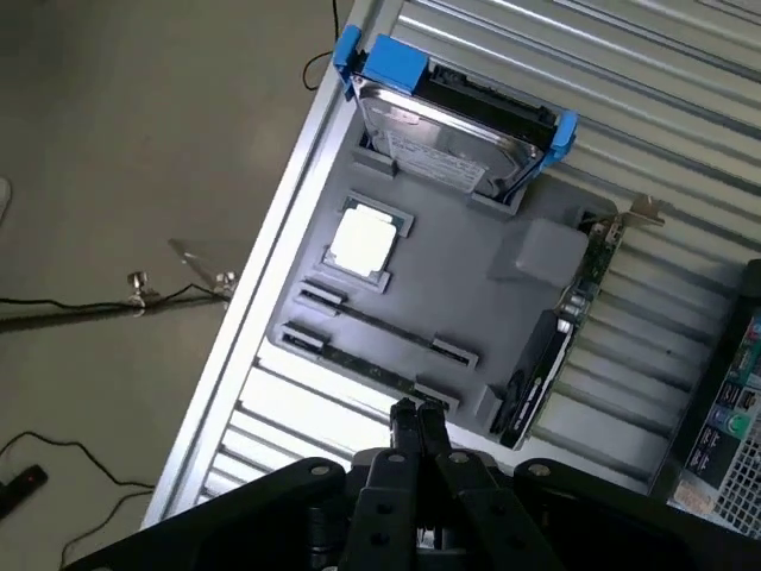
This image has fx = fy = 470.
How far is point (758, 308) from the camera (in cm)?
33.5
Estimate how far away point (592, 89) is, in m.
0.36
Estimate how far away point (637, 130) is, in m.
0.36
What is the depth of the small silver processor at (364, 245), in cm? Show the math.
True span ≈ 6.0 cm
Edges: (352, 276), (382, 203)
Apparent span = √((382 - 352)² + (276 - 203)²) = 79 px
Depth = focal length × true span / apparent span = 470 × 6.0 / 79 = 35.7 cm
